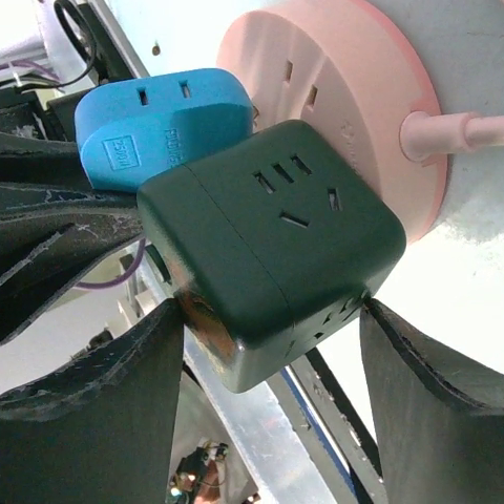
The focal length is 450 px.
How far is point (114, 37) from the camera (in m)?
0.357
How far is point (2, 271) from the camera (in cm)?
14.2
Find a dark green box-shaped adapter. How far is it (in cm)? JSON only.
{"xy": [275, 235], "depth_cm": 11.7}
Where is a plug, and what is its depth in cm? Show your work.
Location: (154, 121)
Edge pixels: (80, 156), (239, 82)
Size in pixels = sqrt((239 - 80)**2 + (156 - 82)**2) = 175 px
Real size ~ 5.4 cm
Depth = focal length * real size / size in pixels = 450 * 5.4 / 175 = 13.9 cm
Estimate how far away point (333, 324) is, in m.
0.133
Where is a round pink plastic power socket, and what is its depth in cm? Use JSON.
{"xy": [324, 63], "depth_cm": 12.8}
